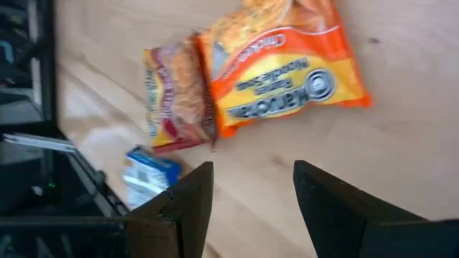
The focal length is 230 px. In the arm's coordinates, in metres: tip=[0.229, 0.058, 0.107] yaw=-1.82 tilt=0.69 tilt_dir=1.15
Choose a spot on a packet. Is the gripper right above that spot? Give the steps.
Packet: pixel (281, 67)
Where the gripper would land: (330, 125)
Error right in the image ≈ -0.032 m
Error up in the image ≈ 0.048 m
Image right, in the arm's axes = (cos(yaw), sin(yaw)) = (cos(-1.82), sin(-1.82)) = (-0.247, -0.969)
Image up, in the arm's axes = (-sin(yaw), cos(yaw)) = (0.969, -0.247)
Move = error right × image right + error up × image up = -0.032 × (-0.247, -0.969) + 0.048 × (0.969, -0.247) = (0.054, 0.019) m
New position = tip + move = (0.229, 0.058) + (0.054, 0.019) = (0.283, 0.077) m
Length of the move = √(0.054² + 0.019²) = 0.057 m
Lined up (within 0.02 m)? 0.057 ≥ 0.02, so no
